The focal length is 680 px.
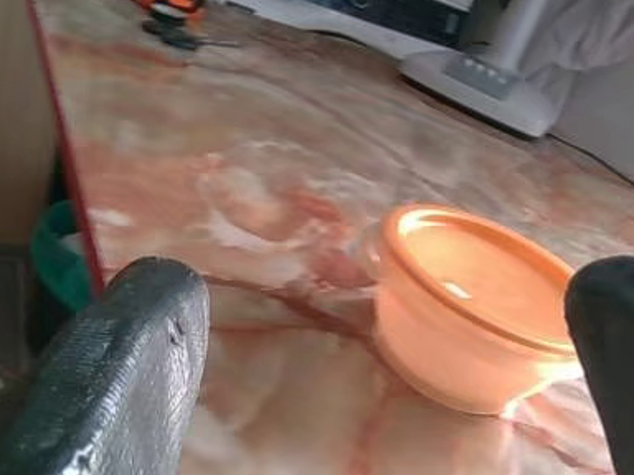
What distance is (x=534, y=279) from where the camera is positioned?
35.0 cm

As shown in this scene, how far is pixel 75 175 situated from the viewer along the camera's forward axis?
37.3cm

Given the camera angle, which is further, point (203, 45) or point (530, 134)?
point (530, 134)

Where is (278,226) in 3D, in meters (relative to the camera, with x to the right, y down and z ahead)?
(-0.023, -0.006, 0.405)

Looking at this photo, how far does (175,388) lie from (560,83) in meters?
1.21

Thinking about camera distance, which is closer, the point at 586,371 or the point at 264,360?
the point at 586,371

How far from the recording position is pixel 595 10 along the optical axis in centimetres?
108.6

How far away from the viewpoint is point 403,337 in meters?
0.31

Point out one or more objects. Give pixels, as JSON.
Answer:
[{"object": "bowl", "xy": [473, 302]}]

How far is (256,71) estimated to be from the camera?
2.228 ft

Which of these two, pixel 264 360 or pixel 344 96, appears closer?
pixel 264 360

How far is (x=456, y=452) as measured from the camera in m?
0.29

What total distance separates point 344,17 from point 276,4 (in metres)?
0.13

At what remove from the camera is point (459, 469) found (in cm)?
27.8

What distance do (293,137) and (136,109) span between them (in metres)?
0.13

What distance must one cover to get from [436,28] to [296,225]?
37.63 inches

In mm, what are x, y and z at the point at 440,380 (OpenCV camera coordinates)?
(56, 66, 304)

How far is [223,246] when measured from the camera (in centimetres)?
36.3
